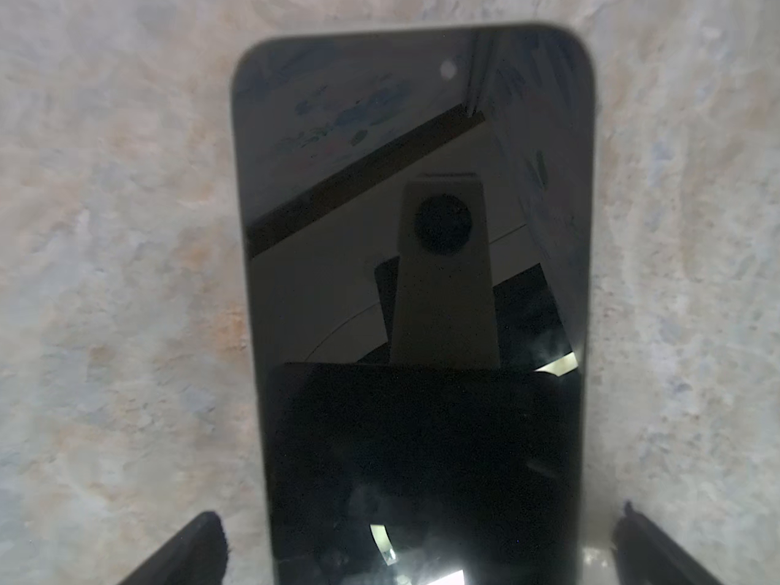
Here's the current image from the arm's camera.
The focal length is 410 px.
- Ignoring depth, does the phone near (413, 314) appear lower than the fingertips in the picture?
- No.
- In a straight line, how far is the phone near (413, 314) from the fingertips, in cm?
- Around 4.8cm.
